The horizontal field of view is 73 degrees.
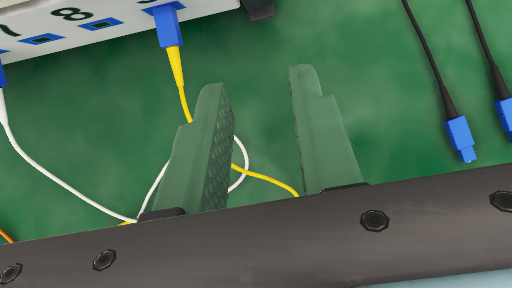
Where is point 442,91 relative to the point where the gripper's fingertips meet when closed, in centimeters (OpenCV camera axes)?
(13.9, -1.8, 11.0)

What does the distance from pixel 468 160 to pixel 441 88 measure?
0.059m

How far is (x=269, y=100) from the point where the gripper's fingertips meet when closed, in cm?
13.5

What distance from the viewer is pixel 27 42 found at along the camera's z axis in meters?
0.234

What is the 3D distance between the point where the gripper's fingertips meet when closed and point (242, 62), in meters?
0.141

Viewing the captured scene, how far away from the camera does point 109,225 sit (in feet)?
1.047

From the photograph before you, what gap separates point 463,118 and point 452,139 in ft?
0.057

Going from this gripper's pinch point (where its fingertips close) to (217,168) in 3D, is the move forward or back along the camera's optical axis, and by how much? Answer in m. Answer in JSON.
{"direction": "back", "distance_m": 0.038}

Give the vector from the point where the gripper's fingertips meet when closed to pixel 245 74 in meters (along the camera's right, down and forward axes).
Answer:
(-0.011, -0.035, 0.134)

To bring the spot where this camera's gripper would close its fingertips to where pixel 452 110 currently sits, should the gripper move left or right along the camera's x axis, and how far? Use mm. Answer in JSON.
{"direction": "right", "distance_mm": 146}

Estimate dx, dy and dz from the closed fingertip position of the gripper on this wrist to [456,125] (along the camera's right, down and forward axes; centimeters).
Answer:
(14.9, 0.8, 11.0)

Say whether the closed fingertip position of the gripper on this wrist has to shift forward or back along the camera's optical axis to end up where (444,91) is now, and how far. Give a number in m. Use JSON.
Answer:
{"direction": "forward", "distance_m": 0.110}

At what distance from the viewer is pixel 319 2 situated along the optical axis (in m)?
0.270

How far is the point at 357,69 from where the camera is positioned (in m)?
0.273

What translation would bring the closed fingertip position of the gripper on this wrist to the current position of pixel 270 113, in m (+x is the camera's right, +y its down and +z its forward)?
(0.010, -0.004, 0.136)

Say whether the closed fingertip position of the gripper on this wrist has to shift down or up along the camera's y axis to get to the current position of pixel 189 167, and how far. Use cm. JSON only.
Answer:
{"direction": "down", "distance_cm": 2.9}

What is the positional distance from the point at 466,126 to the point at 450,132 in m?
0.011

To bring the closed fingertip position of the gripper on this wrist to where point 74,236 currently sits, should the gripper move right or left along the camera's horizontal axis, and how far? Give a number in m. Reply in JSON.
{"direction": "left", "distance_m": 0.040}

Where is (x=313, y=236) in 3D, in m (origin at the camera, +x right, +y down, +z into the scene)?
(0.010, 0.016, 0.059)

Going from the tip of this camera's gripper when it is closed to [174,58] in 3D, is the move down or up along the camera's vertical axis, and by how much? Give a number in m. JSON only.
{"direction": "up", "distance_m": 0.033}
